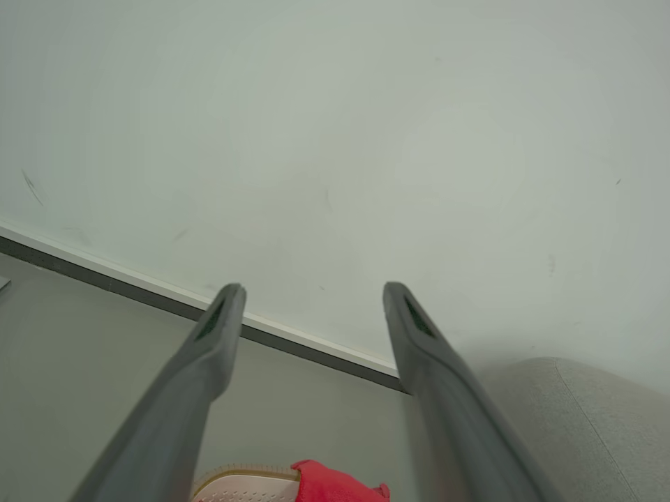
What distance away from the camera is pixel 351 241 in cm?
61.1

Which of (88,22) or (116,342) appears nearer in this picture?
(88,22)

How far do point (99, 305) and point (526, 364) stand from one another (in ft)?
2.630

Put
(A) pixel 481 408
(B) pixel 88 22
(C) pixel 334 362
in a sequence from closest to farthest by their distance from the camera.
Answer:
1. (A) pixel 481 408
2. (B) pixel 88 22
3. (C) pixel 334 362

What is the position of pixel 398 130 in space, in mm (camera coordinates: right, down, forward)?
(93, -178, 514)

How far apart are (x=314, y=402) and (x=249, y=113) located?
55.5cm

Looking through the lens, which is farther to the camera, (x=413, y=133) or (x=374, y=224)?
(x=374, y=224)

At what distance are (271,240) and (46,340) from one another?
0.416 metres

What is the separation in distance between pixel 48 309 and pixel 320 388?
1.799ft

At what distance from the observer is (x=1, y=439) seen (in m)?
0.387

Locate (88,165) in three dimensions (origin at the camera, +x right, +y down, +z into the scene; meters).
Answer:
(-0.400, -0.140, 0.519)

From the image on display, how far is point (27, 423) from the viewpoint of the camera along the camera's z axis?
1.366 ft

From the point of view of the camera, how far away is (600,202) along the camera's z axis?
0.583 meters

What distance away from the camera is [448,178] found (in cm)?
55.6

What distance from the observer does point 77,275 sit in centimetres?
62.0

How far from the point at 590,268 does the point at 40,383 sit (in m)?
0.957

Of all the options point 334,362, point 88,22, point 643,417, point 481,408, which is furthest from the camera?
point 334,362

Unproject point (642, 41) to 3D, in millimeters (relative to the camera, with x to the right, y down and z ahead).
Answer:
(404, -277, 465)

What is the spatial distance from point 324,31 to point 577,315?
70.8cm

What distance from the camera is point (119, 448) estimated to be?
0.174ft

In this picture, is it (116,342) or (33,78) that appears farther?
(116,342)

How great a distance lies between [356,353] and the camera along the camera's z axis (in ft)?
2.480

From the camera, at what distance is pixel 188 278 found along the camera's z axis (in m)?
0.643
